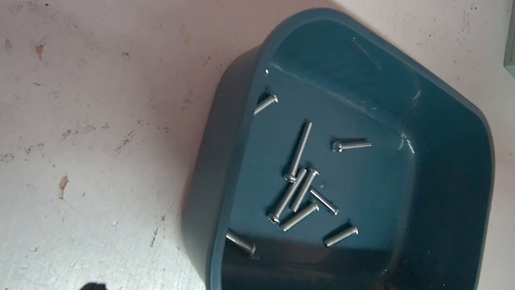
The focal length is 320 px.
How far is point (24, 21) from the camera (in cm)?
14.9
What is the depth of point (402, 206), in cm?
29.9
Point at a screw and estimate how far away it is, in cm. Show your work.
Pixel: (311, 207)
Endpoints: (281, 228), (317, 204)
Apparent size = √((317 - 281)² + (228 - 204)²) = 43 px
Physical size ≈ 3.3 cm
Distance from the camera = focal length · physical size / apparent size = 320 · 3.3 / 43 = 24.6 cm
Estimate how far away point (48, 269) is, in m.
0.16
